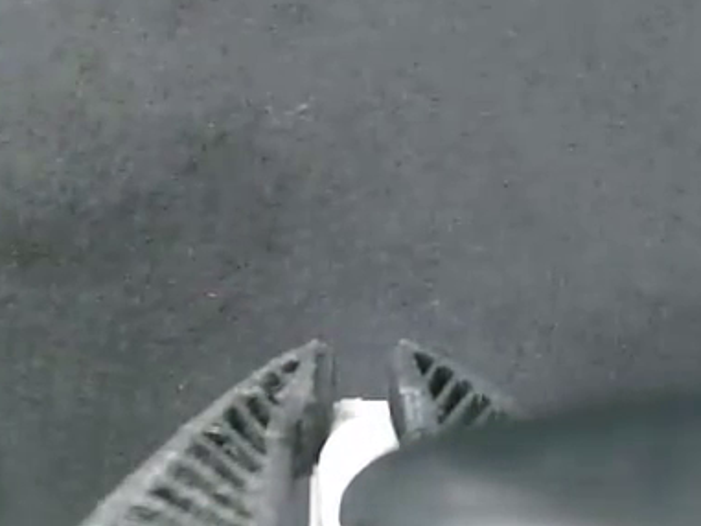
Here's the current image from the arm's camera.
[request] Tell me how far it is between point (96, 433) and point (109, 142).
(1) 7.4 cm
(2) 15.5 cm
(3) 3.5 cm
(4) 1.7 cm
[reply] (1) 7.4 cm
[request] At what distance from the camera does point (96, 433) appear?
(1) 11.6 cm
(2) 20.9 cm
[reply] (2) 20.9 cm
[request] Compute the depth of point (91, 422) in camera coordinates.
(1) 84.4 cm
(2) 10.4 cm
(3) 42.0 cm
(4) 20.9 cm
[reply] (4) 20.9 cm
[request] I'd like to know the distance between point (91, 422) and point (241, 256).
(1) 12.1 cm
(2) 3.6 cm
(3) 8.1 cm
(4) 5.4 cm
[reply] (4) 5.4 cm
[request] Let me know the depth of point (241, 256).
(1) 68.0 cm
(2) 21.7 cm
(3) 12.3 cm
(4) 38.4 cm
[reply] (2) 21.7 cm
